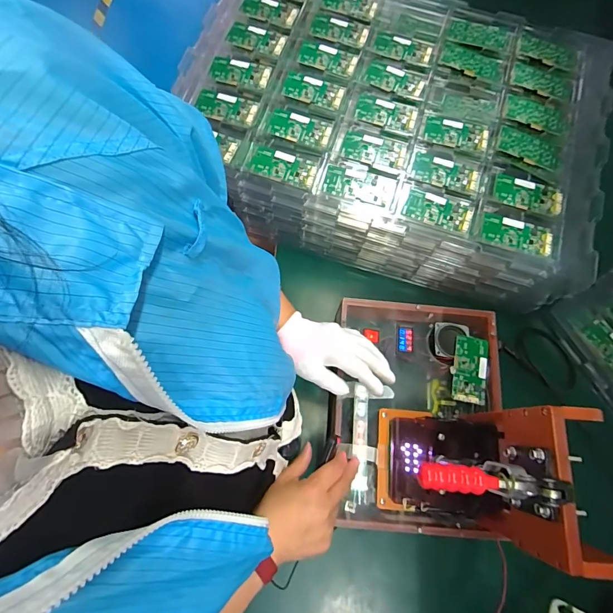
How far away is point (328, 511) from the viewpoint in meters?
0.40

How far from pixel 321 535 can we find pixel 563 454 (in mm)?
242

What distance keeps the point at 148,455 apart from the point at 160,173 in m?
0.16

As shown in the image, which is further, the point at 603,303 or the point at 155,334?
the point at 603,303

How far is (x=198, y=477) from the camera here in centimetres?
23.2

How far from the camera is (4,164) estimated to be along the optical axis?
0.15 meters

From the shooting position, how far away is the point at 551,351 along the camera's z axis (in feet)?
2.08

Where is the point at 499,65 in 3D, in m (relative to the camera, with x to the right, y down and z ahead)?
(0.308, -0.386, 0.601)

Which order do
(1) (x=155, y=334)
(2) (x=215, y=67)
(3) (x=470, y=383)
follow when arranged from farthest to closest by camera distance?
(2) (x=215, y=67)
(3) (x=470, y=383)
(1) (x=155, y=334)

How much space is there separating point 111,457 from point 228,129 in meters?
0.51

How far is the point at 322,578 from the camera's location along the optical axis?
564 mm

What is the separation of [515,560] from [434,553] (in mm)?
117

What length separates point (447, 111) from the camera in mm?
578

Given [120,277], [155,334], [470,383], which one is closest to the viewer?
[120,277]

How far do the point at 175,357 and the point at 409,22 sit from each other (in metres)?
0.70

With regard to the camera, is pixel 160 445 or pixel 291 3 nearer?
pixel 160 445

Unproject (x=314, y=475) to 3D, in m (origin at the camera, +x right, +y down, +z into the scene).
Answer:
(0.009, 0.186, 0.413)

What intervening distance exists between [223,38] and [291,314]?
480mm

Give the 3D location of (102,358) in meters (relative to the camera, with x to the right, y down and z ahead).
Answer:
(-0.092, 0.023, 0.169)

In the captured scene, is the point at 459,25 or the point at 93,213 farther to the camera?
the point at 459,25

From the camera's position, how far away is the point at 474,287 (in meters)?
0.60

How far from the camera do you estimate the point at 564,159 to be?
55.3 cm

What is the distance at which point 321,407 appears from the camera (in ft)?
2.25
